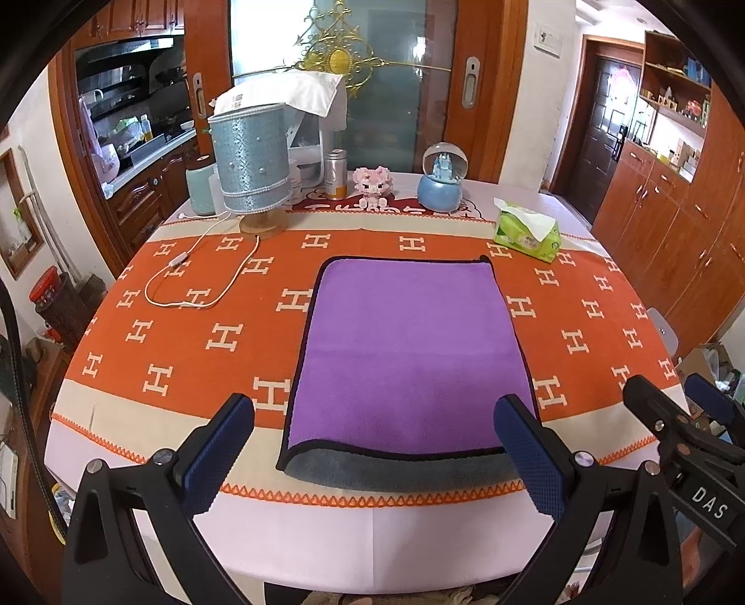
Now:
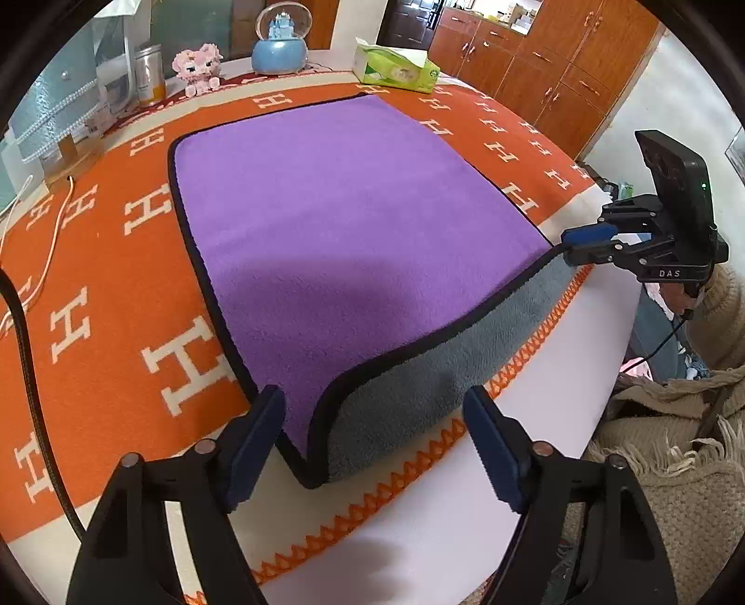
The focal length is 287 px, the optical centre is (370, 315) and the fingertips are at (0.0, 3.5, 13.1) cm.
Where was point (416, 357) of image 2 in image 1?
[360, 455]
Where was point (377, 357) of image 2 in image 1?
[343, 443]
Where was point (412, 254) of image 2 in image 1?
[411, 404]
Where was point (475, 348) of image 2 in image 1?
[400, 471]
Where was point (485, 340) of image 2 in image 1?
[413, 472]
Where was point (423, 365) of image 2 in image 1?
[362, 461]
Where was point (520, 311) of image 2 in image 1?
[450, 471]
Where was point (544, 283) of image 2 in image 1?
[488, 463]
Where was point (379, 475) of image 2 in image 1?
[317, 491]
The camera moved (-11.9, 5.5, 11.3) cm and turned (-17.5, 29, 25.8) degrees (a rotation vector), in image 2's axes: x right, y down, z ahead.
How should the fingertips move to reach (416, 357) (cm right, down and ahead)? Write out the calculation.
Same point in image 1: (360, 455)
Lens distortion: small
Corrected for the turn = (360, 455) rotated by (17.5, -29, -25.8) degrees = (259, 391)
Shift in x = 259 − 416 = -157 px
Pixels from centre = 259 − 370 = -111 px
Depth = (focal length × move right − pixels from centre × move ahead) ÷ shift = (287 × (-11.9) − (-111) × 11.3) ÷ (-157) = (-3415.3 − (-1254.3)) ÷ (-157) = -2161 ÷ (-157) = 13.8 cm
Right of the camera = (x − centre x) × depth ÷ focal length = (416 − 370) × 13.8 ÷ 287 = 2.2 cm
Down from the camera = (y − centre y) × depth ÷ focal length = (357 − 315) × 13.8 ÷ 287 = 2.0 cm
Offset = (right, down, depth) − fingertips = (2.2, 2.0, 13.8) − (0.0, 3.5, 13.1) = (2.2, -1.5, 0.7) cm
Between the fingers? maybe
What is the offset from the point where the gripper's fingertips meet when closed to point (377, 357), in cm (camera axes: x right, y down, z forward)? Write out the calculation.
Same point in image 1: (343, 443)
Lens distortion: small
Corrected for the turn = (343, 443) rotated by (17.5, -29, -25.8) degrees = (237, 392)
Shift in x = 237 − 377 = -140 px
Pixels from centre = 237 − 370 = -133 px
Depth = (focal length × move right − pixels from centre × move ahead) ÷ shift = (287 × (-11.9) − (-133) × 11.3) ÷ (-140) = (-3415.3 − (-1502.9)) ÷ (-140) = -1912.4 ÷ (-140) = 13.7 cm
Right of the camera = (x − centre x) × depth ÷ focal length = (377 − 370) × 13.7 ÷ 287 = 0.3 cm
Down from the camera = (y − centre y) × depth ÷ focal length = (357 − 315) × 13.7 ÷ 287 = 2.0 cm
Offset = (right, down, depth) − fingertips = (0.3, 2.0, 13.7) − (0.0, 3.5, 13.1) = (0.3, -1.5, 0.6) cm
Between the fingers? maybe
